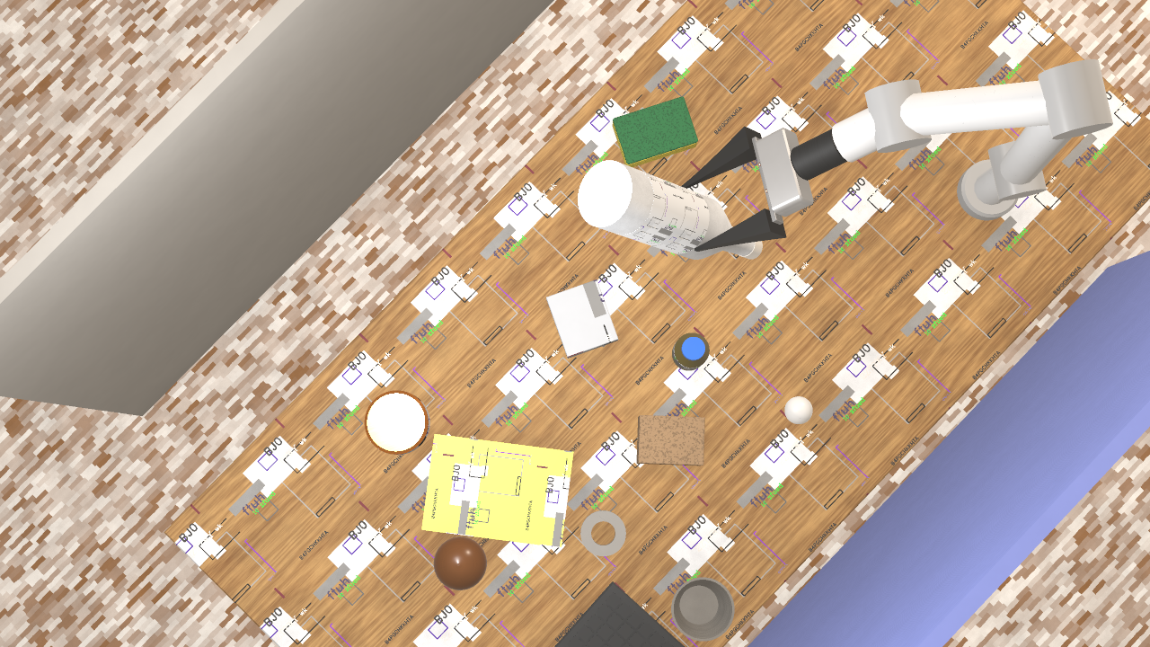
The bottle at pixel x=690, y=351 lies at roughly 2.26 m from the camera.
Measured from the camera, the can at pixel x=397, y=422 is 2.32 m away.
The box at pixel x=670, y=440 sits 2.27 m from the camera.
Seen from the camera, the surface at x=1103, y=93 lies at a depth of 1.72 m.
The box at pixel x=670, y=440 and the bottle at pixel x=690, y=351 sit about 0.12 m from each other.
The surface at x=526, y=458 appears at a camera distance of 2.34 m.
A straight line from the can at pixel x=397, y=422 to the surface at x=526, y=458 would be 0.18 m long.
The straight-line distance between the surface at x=1048, y=63 and the surface at x=1103, y=93 is 0.69 m.
